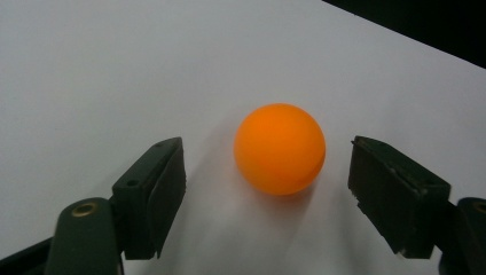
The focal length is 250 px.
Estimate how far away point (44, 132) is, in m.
0.12
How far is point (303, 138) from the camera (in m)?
0.10
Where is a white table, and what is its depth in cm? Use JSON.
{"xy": [86, 69], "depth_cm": 14.8}
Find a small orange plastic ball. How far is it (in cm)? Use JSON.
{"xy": [280, 148], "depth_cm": 9.6}
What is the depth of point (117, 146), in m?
0.12
